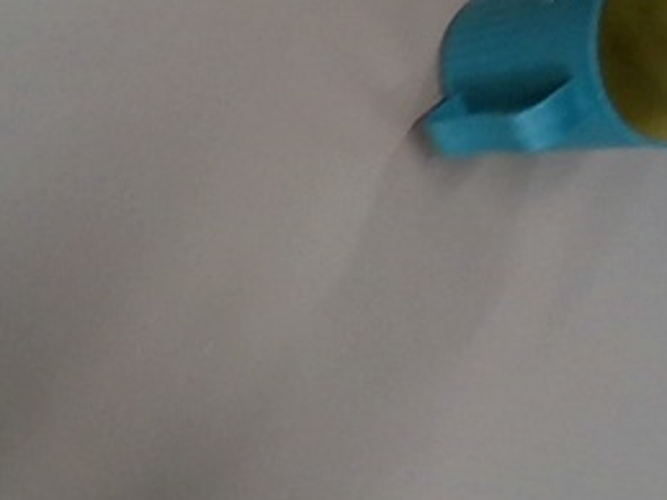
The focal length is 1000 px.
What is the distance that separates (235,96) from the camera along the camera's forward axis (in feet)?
1.325

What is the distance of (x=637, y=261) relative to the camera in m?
0.535

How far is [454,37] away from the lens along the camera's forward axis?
1.477ft

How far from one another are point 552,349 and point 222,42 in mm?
228

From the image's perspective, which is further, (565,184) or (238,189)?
(565,184)

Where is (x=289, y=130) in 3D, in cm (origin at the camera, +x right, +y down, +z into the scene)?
(-1.9, -5.0, 41.8)

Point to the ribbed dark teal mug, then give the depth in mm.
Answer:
(578, 57), 386 mm

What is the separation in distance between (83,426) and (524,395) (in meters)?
0.224

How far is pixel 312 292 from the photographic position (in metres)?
0.426

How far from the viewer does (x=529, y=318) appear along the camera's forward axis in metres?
0.495

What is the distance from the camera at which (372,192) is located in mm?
442

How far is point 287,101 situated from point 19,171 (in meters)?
0.116

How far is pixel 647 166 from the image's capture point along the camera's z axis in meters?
0.537

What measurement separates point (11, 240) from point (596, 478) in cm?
32.7

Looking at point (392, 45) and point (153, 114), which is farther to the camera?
point (392, 45)

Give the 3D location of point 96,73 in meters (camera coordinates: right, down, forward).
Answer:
(-0.089, -0.066, 0.371)

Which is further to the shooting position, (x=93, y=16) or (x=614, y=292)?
(x=614, y=292)

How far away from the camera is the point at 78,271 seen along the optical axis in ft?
1.214
